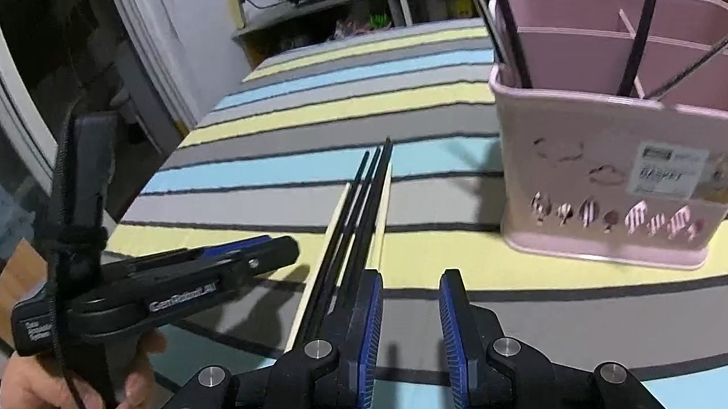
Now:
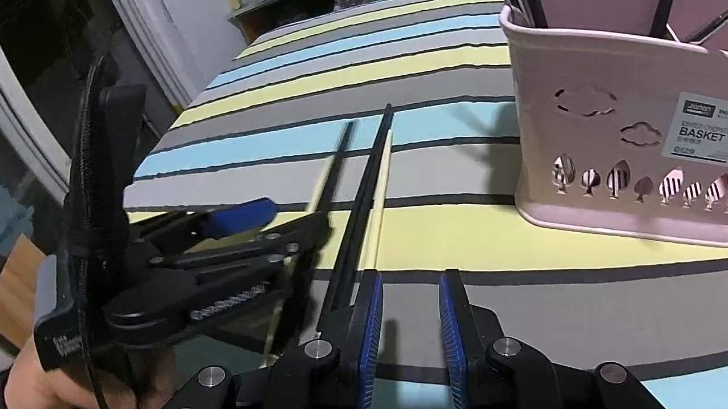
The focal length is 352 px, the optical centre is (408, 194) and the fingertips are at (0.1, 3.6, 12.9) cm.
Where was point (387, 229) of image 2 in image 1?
[387, 251]
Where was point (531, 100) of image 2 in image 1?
[513, 147]
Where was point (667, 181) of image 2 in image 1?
[633, 213]
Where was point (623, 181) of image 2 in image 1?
[594, 213]
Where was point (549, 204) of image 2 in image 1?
[530, 233]
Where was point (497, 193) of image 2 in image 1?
[485, 222]
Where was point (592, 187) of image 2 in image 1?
[567, 218]
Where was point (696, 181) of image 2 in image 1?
[660, 212]
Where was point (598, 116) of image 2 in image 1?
[570, 161]
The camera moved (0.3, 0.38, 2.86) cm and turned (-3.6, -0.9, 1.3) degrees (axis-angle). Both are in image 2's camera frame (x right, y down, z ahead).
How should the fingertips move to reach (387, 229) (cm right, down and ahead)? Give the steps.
Same point in image 1: (387, 251)
Lens distortion: small
With the camera's turn undone = (387, 251) rotated by (3.6, 0.9, -1.3) degrees = (394, 229)
Disparity in x = 394 − 387 = 7 px, too small to triangulate
Depth ≈ 20.6 cm
Right of the camera = (x − centre x) × depth / focal length = (387 − 408) × 20.6 / 352 = -1.2 cm
Down from the camera = (y − centre y) × depth / focal length = (229 − 194) × 20.6 / 352 = 2.0 cm
From the fingertips = (right, down, depth) − fingertips = (-1.2, 2.0, 20.6) − (0.1, 3.6, 12.9) = (-1.3, -1.6, 7.7) cm
Would the fingertips close on that exact spot? no
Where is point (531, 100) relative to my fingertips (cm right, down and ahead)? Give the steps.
Same point in image 1: (513, 147)
Lens distortion: too large to triangulate
Depth ≈ 13.1 cm
Right of the camera ≈ 4.9 cm
Down from the camera ≈ -3.8 cm
From the fingertips = (right, down, depth) − fingertips = (4.9, -3.8, 13.1) − (0.1, 3.6, 12.9) = (4.8, -7.4, 0.2) cm
Would the fingertips close on that exact spot? no
